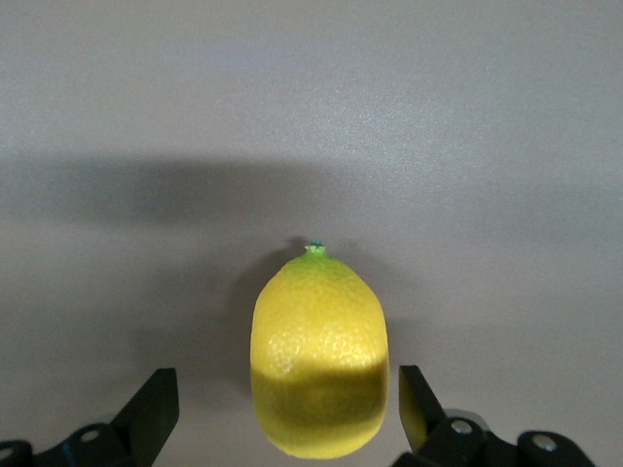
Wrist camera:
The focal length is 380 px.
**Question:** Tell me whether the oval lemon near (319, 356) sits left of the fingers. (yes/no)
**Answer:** no

